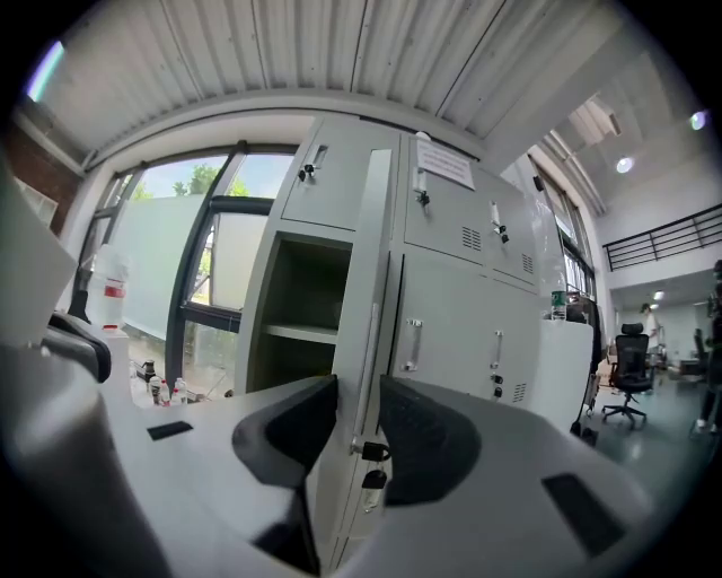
- camera to the spot at [243, 157] distance pls
(Unit: centimetres)
= 112.4
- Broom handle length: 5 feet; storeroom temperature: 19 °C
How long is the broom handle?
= The broom handle is 5 feet long.
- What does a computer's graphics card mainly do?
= It produces the images that are shown on the computer's screen.
- distance camera the door at pixel [367, 329]
(Unit: centimetres)
= 11.0
- Which is nearer in depth, the spot at [223, 167] or the spot at [243, 392]?
= spot at [243, 392]
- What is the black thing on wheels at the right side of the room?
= An office chair
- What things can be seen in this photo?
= Lockers, keys, windows, bottles, an office chair, a railing, ceiling lights and gripper jaws
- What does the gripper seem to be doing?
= Opening or closing a locker door
- how far away is the spot at [211, 244] from the camera in this shot
(Unit: centimetres)
= 106.8
